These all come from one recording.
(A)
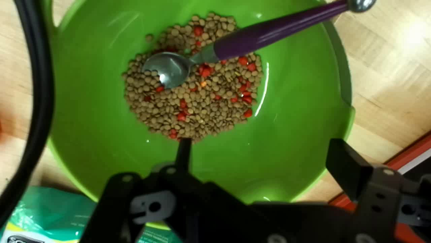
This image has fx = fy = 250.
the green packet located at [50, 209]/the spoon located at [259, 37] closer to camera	The spoon.
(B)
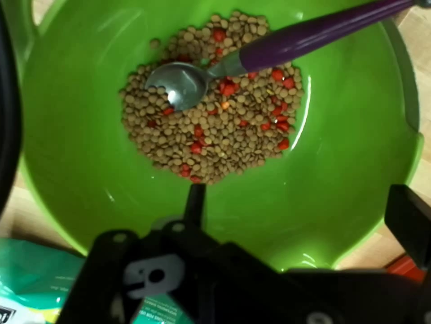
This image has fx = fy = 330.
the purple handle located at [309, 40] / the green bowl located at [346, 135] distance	10.4cm.
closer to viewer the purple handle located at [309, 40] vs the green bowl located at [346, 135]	The purple handle.
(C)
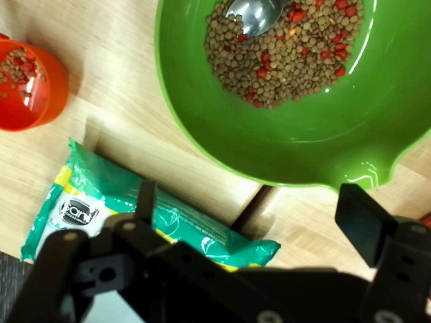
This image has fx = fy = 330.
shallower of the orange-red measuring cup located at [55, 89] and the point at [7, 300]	The orange-red measuring cup located at [55, 89].
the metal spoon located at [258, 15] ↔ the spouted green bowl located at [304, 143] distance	10.7cm.
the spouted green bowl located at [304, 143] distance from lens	27.6cm.
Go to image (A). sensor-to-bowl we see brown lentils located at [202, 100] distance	22.3cm.
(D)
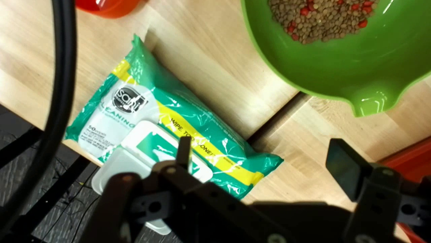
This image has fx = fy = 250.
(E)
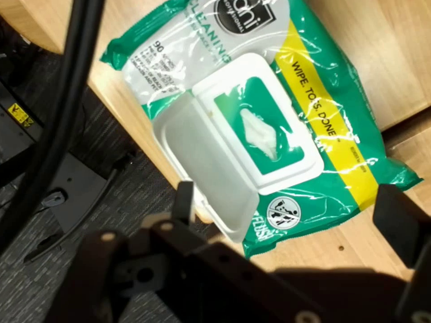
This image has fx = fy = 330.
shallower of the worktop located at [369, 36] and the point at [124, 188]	The worktop located at [369, 36].
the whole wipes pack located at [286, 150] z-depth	25.5cm.
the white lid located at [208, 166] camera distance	24.9cm.
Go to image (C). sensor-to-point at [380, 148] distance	24.2cm.
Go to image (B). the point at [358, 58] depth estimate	17.1cm.
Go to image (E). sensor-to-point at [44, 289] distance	184.9cm.
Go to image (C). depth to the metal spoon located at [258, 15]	25.5cm.
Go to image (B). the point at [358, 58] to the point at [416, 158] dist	6.2cm.
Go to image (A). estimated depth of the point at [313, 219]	8.8cm.
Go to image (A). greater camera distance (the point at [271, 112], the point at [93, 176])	The point at [271, 112].
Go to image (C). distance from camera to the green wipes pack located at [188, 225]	31.0cm.
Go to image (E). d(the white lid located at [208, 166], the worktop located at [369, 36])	16.4cm.
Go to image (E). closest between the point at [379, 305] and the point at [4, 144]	The point at [379, 305].
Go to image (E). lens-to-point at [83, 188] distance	136.4cm.
